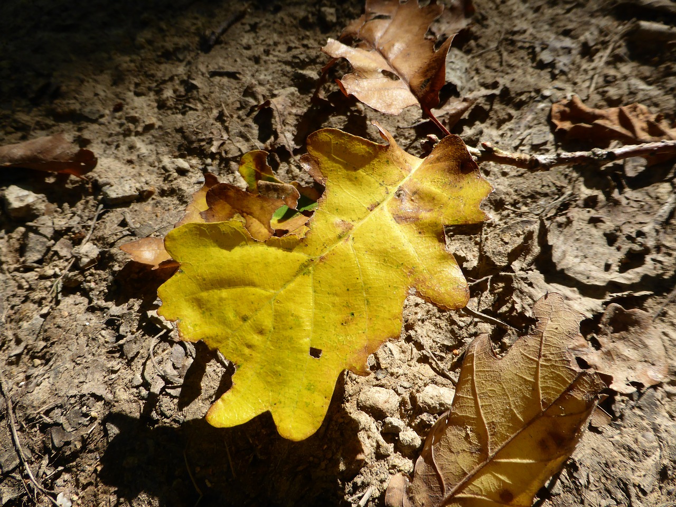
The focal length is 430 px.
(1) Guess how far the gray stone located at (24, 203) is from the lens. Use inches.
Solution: 5.2 inches.
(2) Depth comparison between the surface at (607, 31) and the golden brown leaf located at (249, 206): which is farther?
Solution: The surface at (607, 31).
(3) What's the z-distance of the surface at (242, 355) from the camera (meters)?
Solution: 0.097 meters.
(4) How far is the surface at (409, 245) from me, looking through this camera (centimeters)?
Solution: 10.5 centimeters.
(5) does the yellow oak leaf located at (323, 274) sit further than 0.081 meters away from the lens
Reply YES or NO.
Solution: YES.
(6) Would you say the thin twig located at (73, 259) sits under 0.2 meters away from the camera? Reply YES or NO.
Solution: YES.
